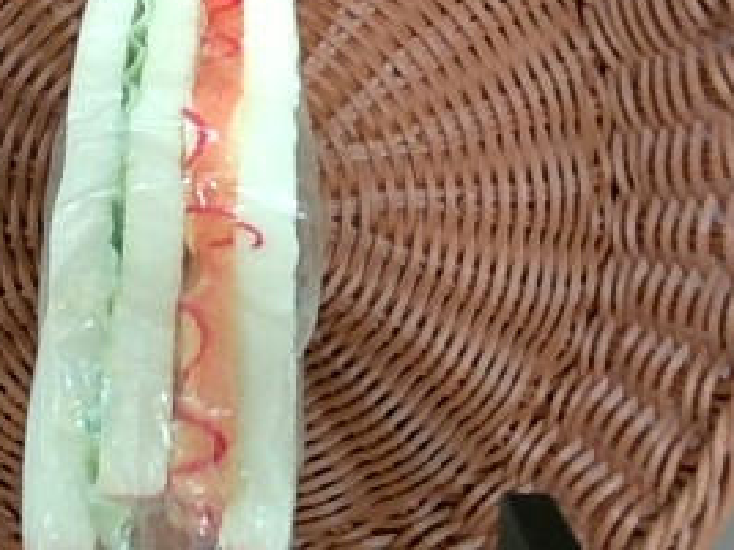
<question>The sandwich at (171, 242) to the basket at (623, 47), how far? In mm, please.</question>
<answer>About 140mm</answer>
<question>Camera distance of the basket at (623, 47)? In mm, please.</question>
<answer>About 283mm</answer>
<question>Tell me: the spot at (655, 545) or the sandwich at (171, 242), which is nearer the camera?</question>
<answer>The sandwich at (171, 242)</answer>
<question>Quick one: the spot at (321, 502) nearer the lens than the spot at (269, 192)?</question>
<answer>No</answer>
